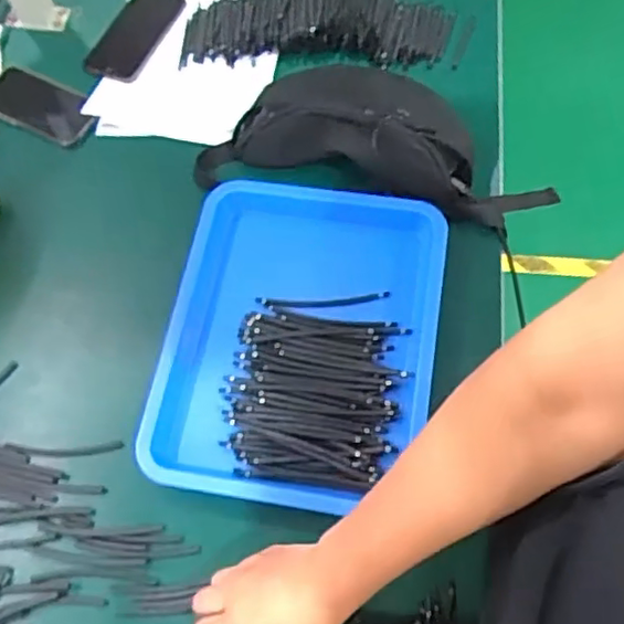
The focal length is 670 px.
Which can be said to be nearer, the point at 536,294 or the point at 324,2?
the point at 324,2

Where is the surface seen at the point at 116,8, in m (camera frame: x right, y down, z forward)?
(-0.274, -0.426, 0.933)

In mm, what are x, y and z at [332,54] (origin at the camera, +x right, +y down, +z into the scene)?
(26, -323, 834)

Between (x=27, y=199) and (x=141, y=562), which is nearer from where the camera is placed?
(x=141, y=562)

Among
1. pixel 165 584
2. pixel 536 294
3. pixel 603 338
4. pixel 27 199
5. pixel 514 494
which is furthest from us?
pixel 536 294

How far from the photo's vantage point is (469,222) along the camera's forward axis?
73.7 cm

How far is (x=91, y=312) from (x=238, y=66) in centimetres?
36.3

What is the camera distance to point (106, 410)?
69.0 cm

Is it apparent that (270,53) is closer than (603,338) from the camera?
No

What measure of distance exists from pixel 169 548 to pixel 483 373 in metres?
0.375

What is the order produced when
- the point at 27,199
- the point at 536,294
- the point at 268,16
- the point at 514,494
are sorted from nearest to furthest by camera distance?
the point at 514,494 → the point at 27,199 → the point at 268,16 → the point at 536,294

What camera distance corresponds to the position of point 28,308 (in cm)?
73.0

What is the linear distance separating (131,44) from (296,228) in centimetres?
35.7

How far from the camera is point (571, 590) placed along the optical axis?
0.323 m

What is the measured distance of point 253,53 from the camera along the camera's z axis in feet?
2.771

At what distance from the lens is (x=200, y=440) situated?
655mm

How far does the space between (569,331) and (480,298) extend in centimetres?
42.9

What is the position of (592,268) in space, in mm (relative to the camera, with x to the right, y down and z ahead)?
(634, -98, 1513)

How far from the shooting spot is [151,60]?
34.15 inches

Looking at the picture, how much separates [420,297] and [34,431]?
414mm

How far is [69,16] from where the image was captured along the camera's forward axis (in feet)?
3.019

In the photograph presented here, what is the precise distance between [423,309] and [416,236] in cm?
9.4

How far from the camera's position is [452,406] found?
0.407 metres
